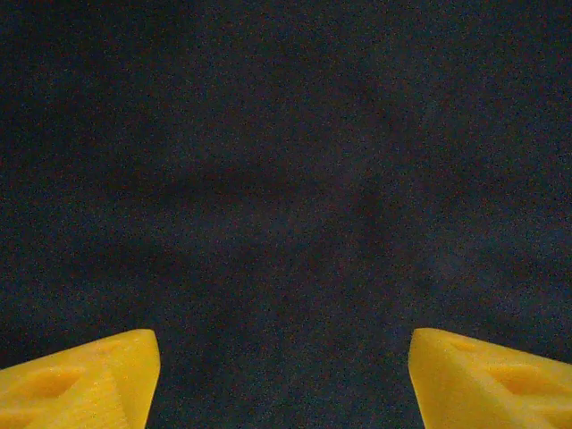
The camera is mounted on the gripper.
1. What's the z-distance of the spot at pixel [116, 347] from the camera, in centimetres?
7.9 centimetres.
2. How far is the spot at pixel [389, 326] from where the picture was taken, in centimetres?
14.0 centimetres.
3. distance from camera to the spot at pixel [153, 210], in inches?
4.5 inches.
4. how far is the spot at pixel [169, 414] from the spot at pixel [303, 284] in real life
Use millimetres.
68 millimetres.
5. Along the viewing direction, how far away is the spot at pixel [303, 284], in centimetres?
12.9 centimetres.
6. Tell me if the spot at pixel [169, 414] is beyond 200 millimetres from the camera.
No.
